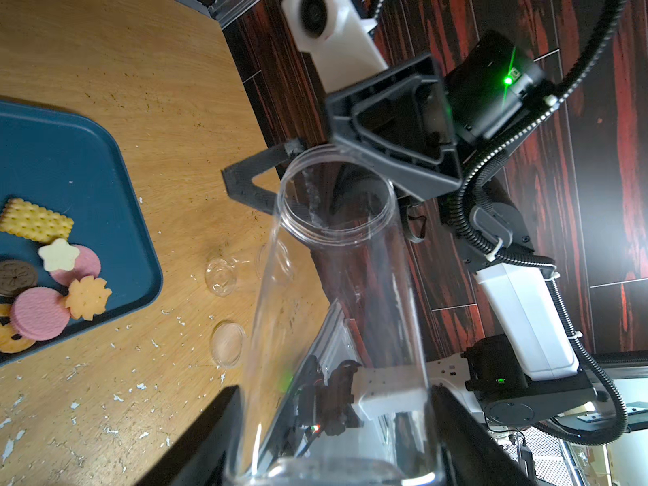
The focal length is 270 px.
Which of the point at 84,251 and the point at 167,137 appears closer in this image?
the point at 84,251

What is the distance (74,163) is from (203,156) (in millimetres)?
204

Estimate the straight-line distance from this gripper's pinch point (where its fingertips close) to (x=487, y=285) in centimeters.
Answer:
21.9

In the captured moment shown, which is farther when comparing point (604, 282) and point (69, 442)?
point (604, 282)

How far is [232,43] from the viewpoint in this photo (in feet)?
2.168

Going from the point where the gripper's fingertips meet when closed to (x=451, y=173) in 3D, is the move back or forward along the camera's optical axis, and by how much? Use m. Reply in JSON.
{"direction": "forward", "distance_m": 0.046}

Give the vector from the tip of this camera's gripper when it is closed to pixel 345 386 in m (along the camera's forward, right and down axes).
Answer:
(-0.011, 0.004, -0.010)

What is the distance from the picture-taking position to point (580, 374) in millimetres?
285

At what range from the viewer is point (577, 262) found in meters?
0.580

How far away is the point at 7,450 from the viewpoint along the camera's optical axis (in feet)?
0.765

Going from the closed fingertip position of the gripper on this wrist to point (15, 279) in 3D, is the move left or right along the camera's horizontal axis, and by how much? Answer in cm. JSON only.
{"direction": "left", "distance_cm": 28.3}

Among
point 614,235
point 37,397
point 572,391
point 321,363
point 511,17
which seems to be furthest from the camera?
point 614,235

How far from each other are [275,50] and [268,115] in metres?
0.132

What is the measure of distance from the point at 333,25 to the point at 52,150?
1.112 ft

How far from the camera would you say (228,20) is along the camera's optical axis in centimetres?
63.0

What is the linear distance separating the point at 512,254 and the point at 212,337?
16.19 inches

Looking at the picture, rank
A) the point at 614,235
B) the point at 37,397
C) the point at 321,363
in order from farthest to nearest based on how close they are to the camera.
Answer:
the point at 614,235 > the point at 37,397 > the point at 321,363

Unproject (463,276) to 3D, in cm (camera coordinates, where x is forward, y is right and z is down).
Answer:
(67.6, 35.1, 7.9)

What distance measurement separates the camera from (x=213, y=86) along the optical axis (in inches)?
22.65

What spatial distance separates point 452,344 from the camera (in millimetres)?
758

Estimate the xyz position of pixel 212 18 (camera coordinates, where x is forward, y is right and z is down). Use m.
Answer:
(0.625, -0.252, -0.473)

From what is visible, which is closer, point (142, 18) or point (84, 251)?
point (84, 251)

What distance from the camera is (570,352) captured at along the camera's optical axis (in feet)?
0.915

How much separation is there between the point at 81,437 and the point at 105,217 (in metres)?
0.220

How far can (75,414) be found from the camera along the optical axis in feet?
0.900

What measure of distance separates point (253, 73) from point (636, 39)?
727 millimetres

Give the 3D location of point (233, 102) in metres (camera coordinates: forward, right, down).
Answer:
(0.625, -0.205, -0.298)
